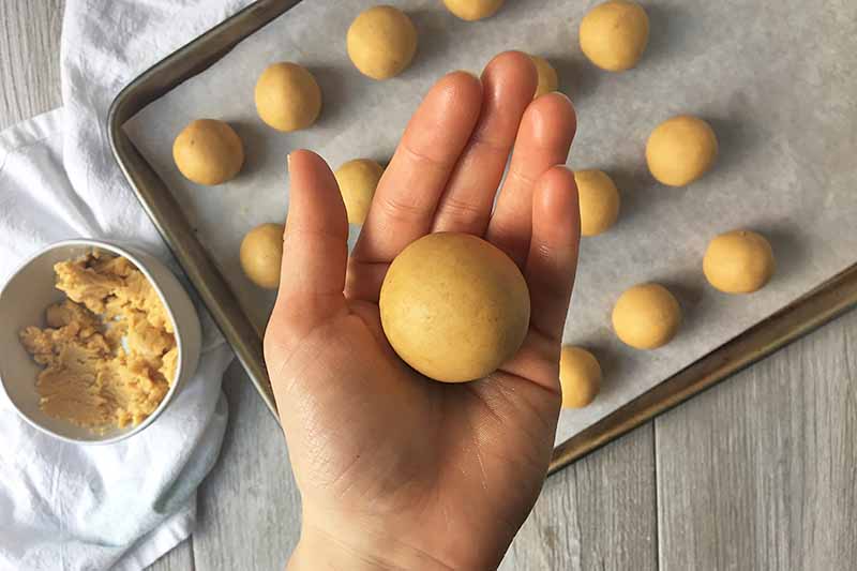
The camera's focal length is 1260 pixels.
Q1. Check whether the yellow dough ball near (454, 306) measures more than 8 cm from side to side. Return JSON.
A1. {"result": false}

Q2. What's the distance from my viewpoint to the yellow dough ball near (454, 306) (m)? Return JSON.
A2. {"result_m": 0.330}

